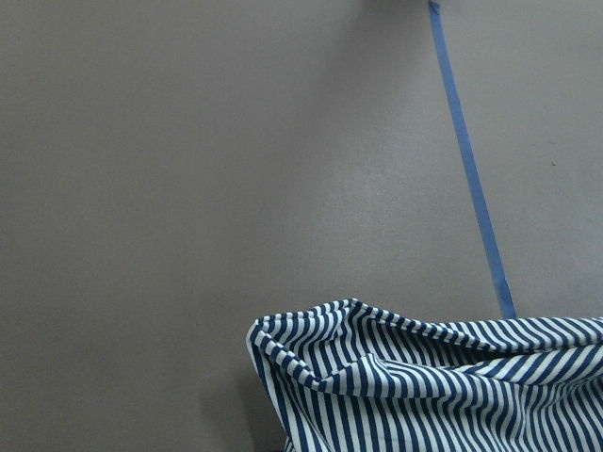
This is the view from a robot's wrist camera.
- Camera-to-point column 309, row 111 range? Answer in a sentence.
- Measured from the camera, point column 309, row 111 is 0.315 m away.
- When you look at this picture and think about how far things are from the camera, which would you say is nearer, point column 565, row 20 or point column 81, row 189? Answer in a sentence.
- Weighing point column 565, row 20 against point column 81, row 189 for camera distance, the nearer is point column 81, row 189.
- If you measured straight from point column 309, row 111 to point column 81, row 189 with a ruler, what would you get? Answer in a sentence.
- The distance of point column 309, row 111 from point column 81, row 189 is about 0.159 m.
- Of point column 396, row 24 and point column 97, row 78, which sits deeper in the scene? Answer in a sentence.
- Ranking point column 396, row 24 and point column 97, row 78 by depth, the farther comes out as point column 396, row 24.
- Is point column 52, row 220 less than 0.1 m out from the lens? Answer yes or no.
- no
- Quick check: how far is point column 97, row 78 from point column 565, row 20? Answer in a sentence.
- The vector from point column 97, row 78 to point column 565, row 20 has a length of 0.423 m.
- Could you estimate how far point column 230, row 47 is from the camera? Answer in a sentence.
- Point column 230, row 47 lies at roughly 0.324 m from the camera.
